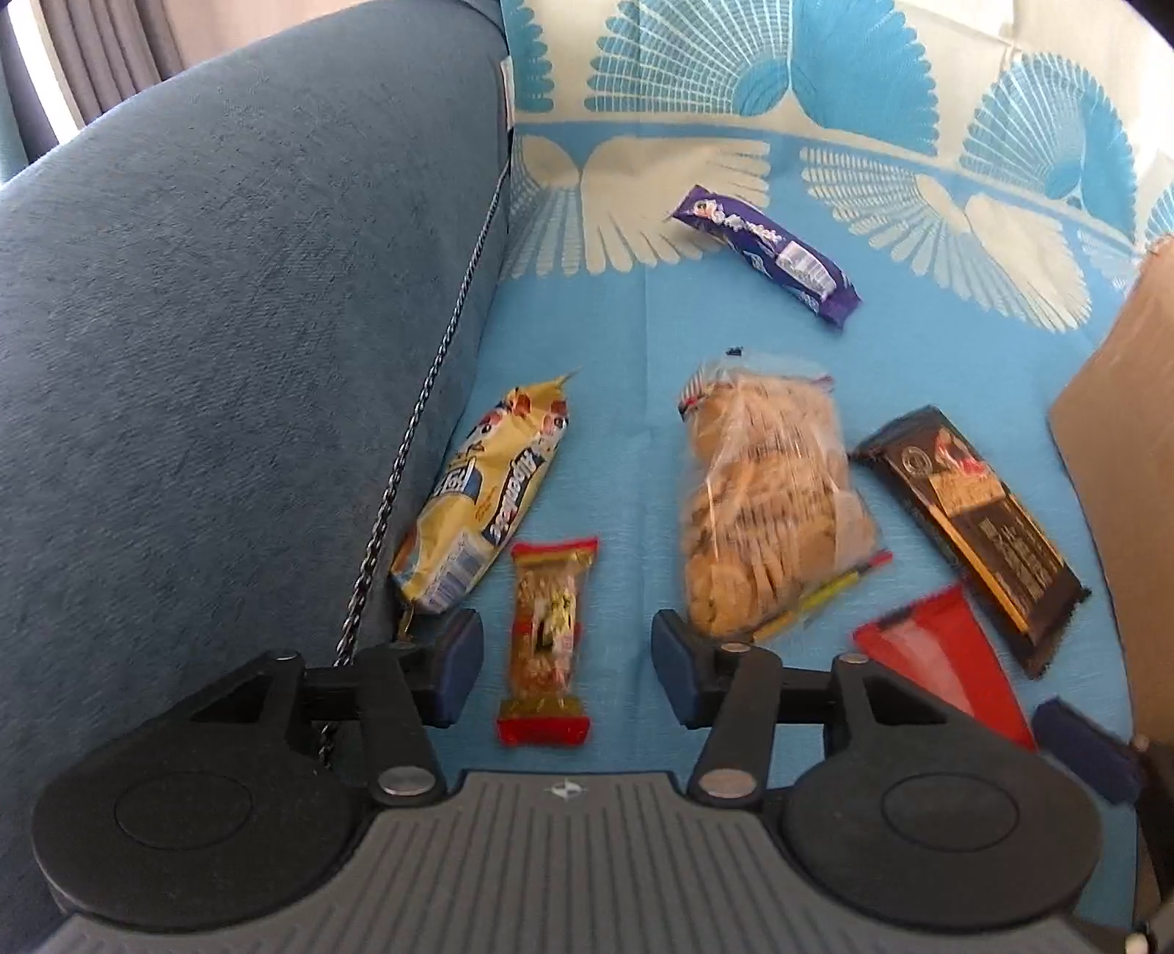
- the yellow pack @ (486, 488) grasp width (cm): 3.2
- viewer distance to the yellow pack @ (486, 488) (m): 0.187
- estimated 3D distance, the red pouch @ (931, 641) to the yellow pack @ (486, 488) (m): 0.161
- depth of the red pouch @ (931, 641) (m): 0.145
